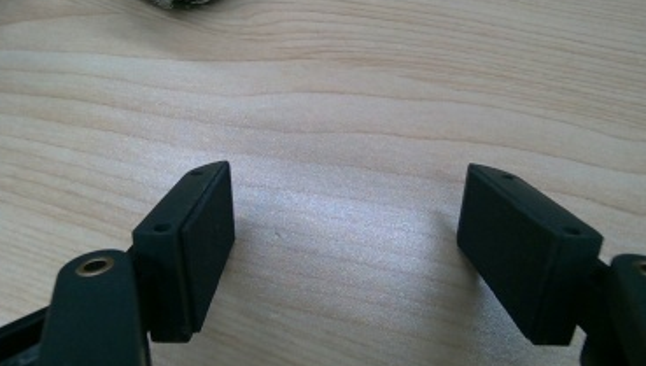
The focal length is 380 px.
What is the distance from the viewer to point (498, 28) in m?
0.150

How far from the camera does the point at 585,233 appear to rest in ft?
0.211

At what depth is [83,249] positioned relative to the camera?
10.4cm

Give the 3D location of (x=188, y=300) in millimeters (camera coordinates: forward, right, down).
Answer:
(67, -24, 21)

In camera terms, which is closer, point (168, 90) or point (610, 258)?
point (610, 258)

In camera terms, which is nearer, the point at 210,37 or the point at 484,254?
the point at 484,254

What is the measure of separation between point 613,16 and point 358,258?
0.151 metres

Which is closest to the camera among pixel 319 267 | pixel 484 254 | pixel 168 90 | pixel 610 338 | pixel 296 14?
pixel 610 338

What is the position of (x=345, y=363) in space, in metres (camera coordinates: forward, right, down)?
(0.094, 0.006, 0.044)

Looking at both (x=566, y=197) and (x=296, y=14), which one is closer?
(x=566, y=197)

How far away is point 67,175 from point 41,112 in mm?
29

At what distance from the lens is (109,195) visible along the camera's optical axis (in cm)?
11.1

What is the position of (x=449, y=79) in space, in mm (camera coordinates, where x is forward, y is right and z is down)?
(137, 45, -37)

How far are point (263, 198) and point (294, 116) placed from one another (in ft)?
0.103

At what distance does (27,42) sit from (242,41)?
81 millimetres

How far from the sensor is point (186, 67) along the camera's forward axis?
0.136 meters

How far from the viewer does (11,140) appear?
0.119 metres

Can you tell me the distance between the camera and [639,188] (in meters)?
0.120

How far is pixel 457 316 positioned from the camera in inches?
3.95

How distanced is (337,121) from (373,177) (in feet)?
0.077

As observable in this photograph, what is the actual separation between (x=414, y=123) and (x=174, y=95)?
0.270ft

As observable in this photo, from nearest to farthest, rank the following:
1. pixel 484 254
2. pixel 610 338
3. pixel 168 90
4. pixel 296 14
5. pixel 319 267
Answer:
pixel 610 338 → pixel 484 254 → pixel 319 267 → pixel 168 90 → pixel 296 14

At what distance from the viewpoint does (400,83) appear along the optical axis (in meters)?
0.136
